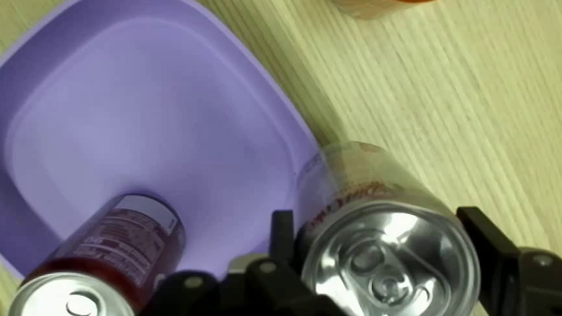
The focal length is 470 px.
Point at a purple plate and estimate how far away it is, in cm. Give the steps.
Position in the image: (128, 103)
Opposite edges: (9, 268), (243, 46)
Size in pixels = sqrt((243 - 9)^2 + (268 - 46)^2) = 323 px
Actual size ≈ 18.3 cm
Distance from the camera = focal length * actual size / size in pixels = 470 * 18.3 / 323 = 26.6 cm
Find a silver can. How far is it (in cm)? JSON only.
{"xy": [70, 313], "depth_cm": 19.4}
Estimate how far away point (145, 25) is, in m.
0.26
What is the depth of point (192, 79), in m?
0.27
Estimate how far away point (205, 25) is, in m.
0.25
